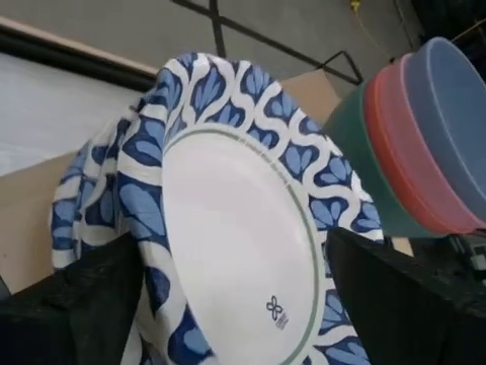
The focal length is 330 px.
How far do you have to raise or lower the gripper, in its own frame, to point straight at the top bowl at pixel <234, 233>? down: 28 mm
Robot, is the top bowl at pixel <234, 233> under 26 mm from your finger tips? no
